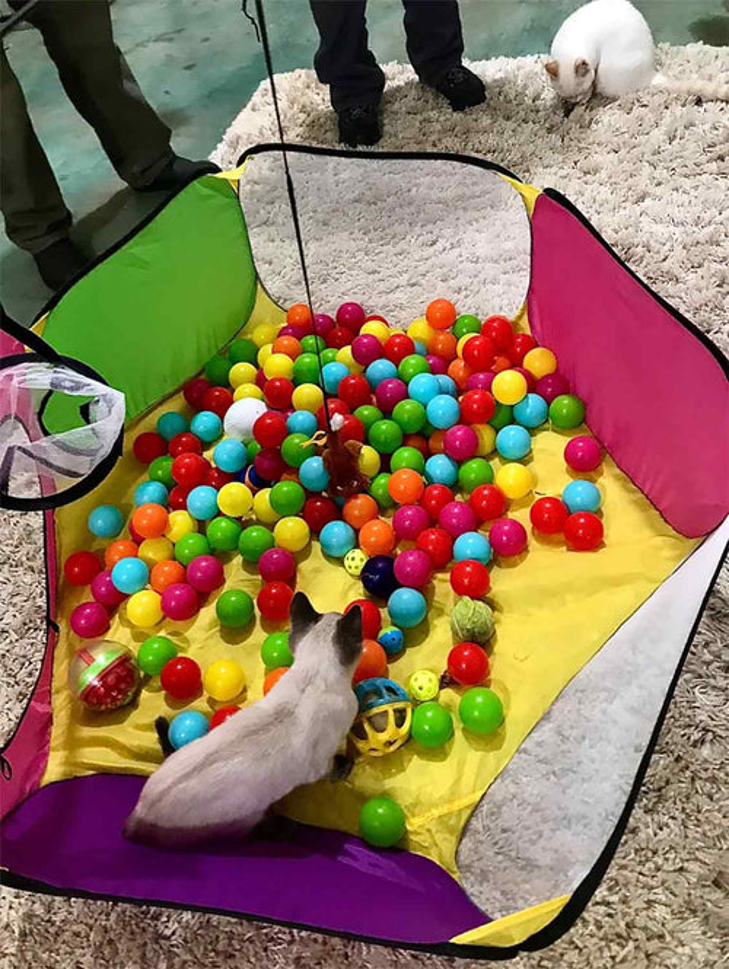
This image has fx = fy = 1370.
Q: What's the distance to the black shoe located at (x=178, y=174) from the camera position in m? A rough figure will do.
A: around 3.4 meters
